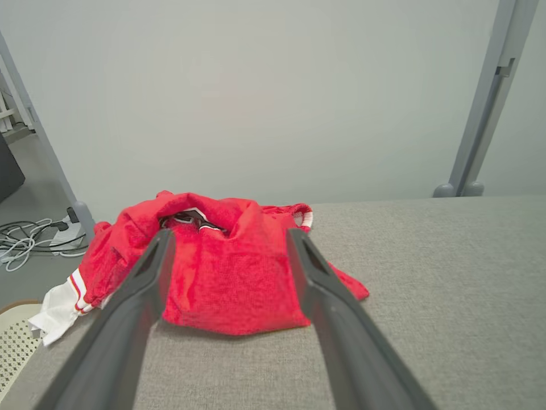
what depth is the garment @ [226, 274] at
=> ~0.223 m
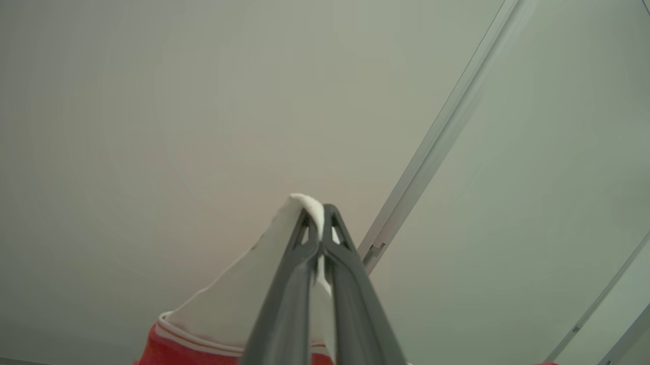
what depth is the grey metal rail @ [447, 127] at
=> ~0.479 m
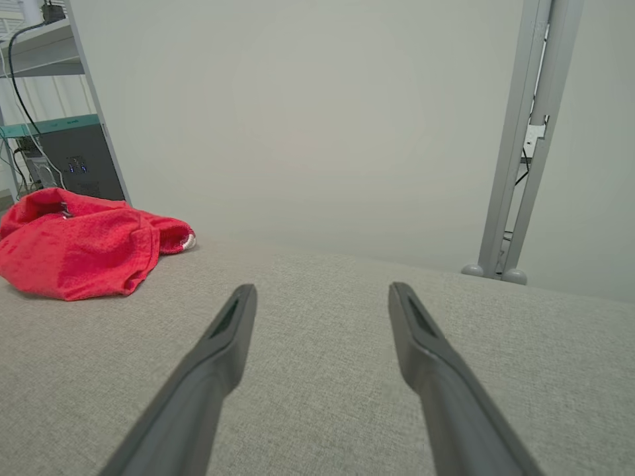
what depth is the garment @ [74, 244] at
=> ~0.350 m
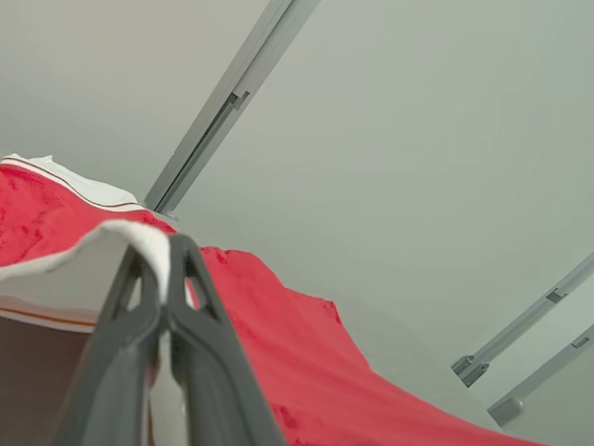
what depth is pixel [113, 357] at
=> ~0.069 m
